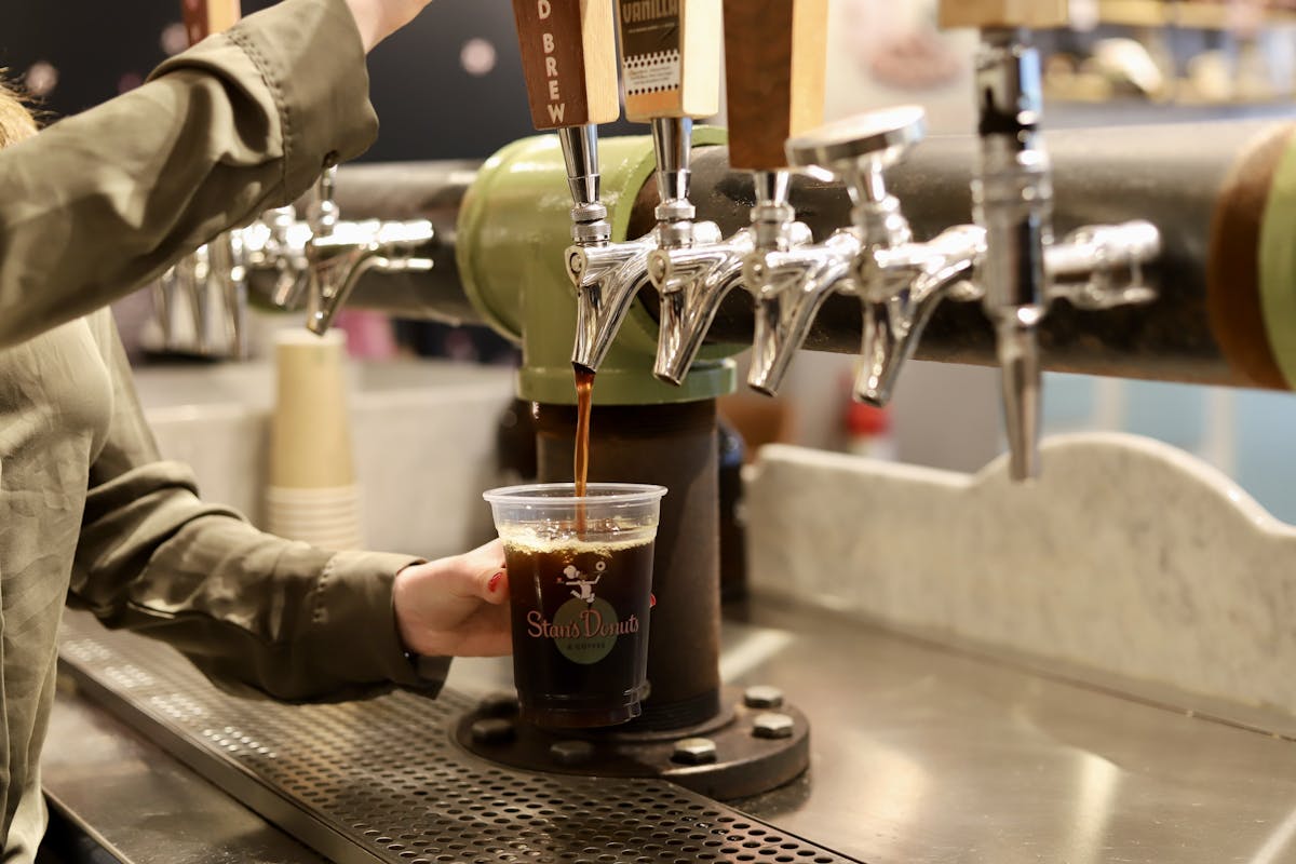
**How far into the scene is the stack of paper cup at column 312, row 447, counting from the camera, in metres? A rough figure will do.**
2.39 metres

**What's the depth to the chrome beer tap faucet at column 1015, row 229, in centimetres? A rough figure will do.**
119 centimetres

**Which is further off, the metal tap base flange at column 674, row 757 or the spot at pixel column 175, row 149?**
the metal tap base flange at column 674, row 757

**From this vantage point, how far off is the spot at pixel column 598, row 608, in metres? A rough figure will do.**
1.42 metres

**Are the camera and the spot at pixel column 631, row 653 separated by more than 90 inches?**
no

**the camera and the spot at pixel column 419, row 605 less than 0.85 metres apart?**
no

